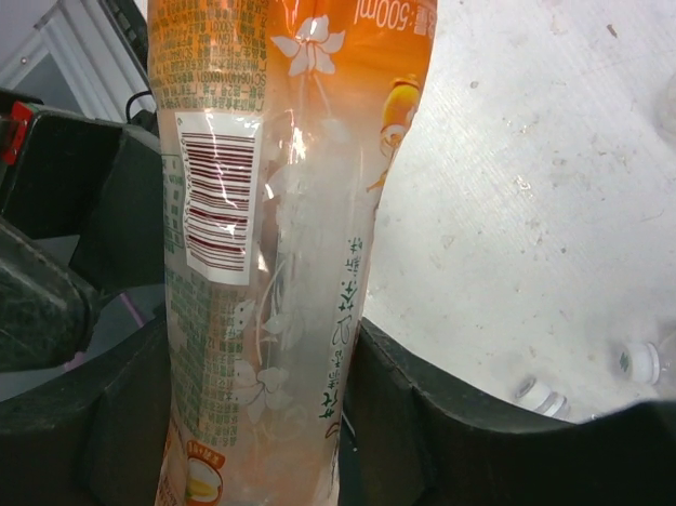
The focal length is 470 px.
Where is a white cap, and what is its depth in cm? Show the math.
Location: (638, 361)
Opposite edges: (639, 343), (639, 382)
Size in the image = 382 - 343 = 39 px
Real size ≈ 2.9 cm
Depth = focal length * real size / size in the image = 470 * 2.9 / 39 = 34.9 cm
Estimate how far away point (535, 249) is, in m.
0.411
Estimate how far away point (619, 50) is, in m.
0.383
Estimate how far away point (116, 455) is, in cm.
8.1
